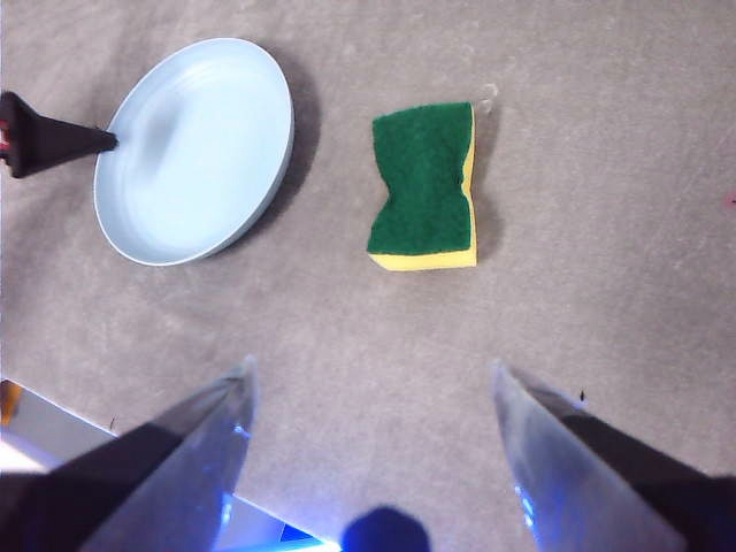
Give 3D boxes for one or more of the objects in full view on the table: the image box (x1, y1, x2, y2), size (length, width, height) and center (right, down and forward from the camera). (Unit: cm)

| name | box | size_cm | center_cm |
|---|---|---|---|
| green and yellow sponge | [367, 102, 477, 270] | [10.0, 6.6, 3.7] | [3.8, -5.4, 33.4] |

